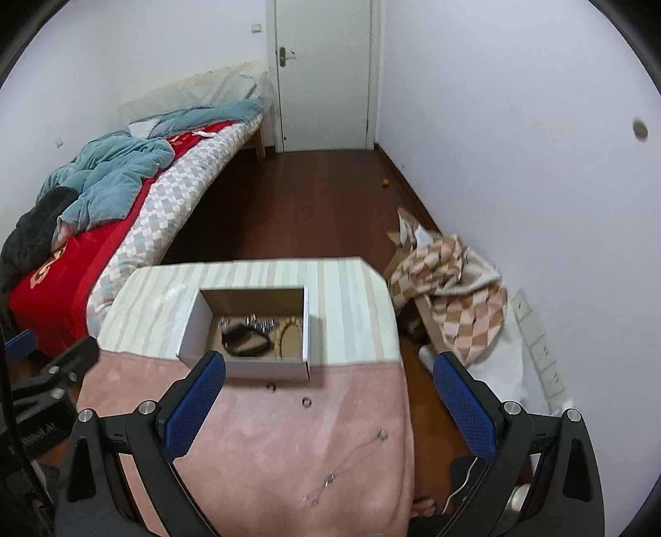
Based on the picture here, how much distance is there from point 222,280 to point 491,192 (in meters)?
0.892

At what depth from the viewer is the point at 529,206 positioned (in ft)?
1.832

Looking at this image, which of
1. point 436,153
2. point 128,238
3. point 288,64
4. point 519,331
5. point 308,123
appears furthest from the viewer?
point 308,123

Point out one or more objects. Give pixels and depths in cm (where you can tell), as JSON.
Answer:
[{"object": "cardboard box", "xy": [244, 370], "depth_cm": 31.4}, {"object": "striped cloth", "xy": [347, 298], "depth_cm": 44.4}, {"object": "thin chain necklace", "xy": [351, 463]}, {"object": "black band", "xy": [245, 342]}, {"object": "wooden bead bracelet", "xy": [288, 331]}, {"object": "silver chain", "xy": [254, 321]}]

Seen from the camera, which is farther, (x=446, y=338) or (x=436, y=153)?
(x=436, y=153)

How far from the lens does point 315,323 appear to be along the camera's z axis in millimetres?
412

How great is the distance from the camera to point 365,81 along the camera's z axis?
170.1 cm

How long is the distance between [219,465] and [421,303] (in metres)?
0.639

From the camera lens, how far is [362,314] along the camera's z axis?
420 millimetres

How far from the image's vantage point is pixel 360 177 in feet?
5.846

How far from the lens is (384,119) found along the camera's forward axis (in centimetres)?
181.5

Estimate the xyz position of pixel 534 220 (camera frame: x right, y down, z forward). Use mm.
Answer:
(597, -174, 546)

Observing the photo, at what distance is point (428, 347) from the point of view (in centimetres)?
77.6

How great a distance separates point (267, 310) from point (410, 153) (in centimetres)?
150.7

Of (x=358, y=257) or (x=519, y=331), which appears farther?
(x=358, y=257)

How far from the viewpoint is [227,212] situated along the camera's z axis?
1.454 metres

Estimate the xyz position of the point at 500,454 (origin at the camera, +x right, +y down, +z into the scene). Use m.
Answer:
(0.046, 0.046, 0.044)

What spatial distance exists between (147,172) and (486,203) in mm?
1261
